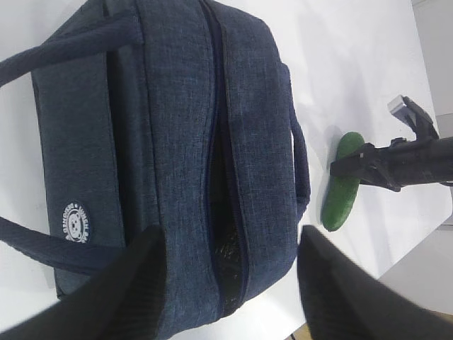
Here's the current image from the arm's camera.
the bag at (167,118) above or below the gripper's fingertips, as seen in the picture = Above.
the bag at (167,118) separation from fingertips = 8.8 cm.
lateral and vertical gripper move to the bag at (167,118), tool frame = Left: 3.4 cm and up: 2.7 cm.
